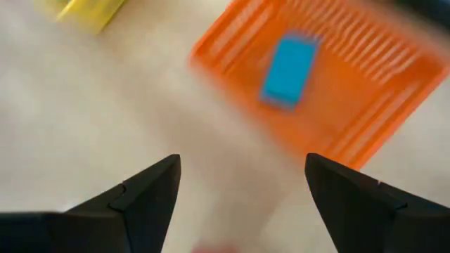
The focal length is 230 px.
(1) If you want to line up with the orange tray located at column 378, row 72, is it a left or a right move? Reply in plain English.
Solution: Compared with the jaws, the orange tray is off to the right.
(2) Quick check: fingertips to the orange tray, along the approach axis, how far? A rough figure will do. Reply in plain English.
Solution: To be level with the orange tray, the gripper must still advance 105 mm.
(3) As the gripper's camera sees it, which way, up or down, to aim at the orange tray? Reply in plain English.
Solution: Pointing the TCP at the orange tray means moving it in the image up.
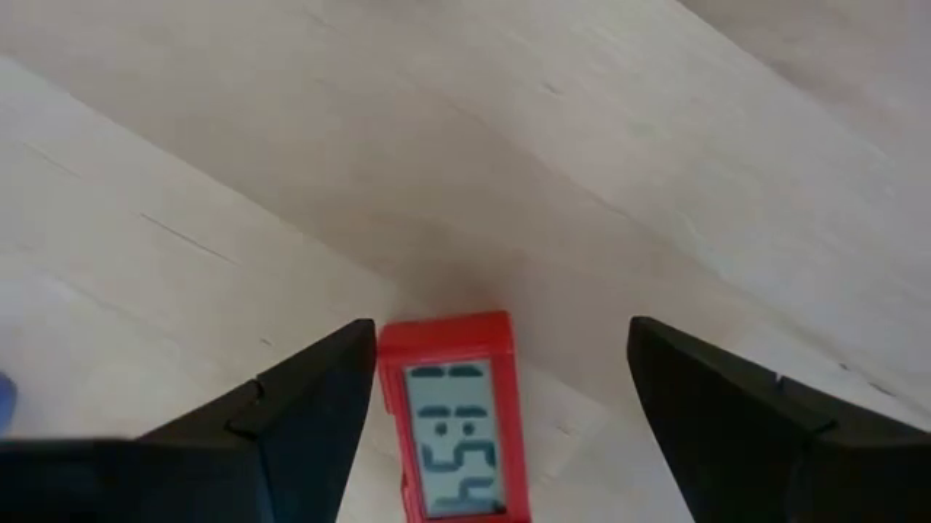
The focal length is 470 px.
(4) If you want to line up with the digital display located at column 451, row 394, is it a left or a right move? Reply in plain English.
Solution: Compared with the jaws, the digital display is off to the left.
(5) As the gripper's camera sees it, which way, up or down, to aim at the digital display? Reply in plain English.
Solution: Pointing the TCP at the digital display means moving it in the image down.
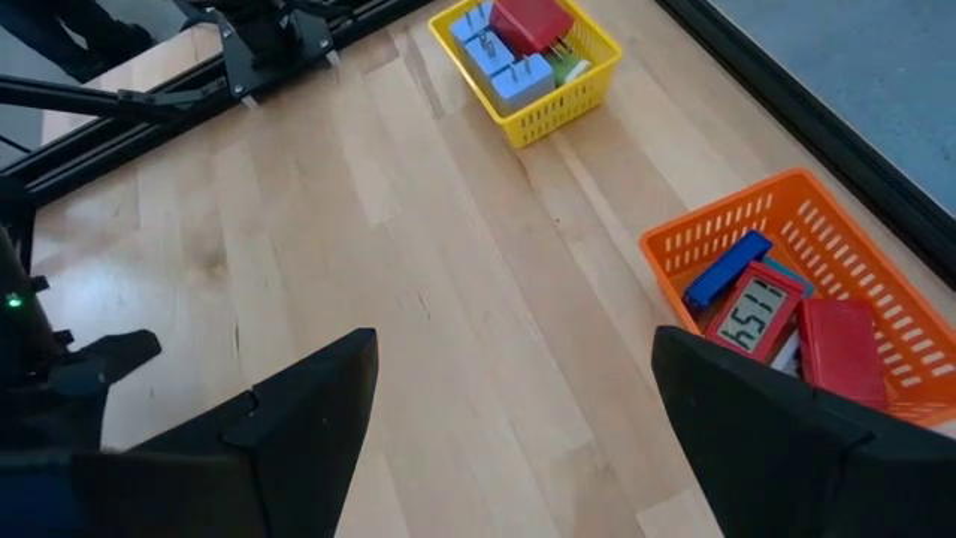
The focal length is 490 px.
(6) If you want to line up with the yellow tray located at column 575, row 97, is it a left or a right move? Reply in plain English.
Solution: Compared with the jaws, the yellow tray located at column 575, row 97 is off to the right.
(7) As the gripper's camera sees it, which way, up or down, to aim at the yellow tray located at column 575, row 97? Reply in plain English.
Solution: Pointing the TCP at the yellow tray located at column 575, row 97 means moving it in the image up.
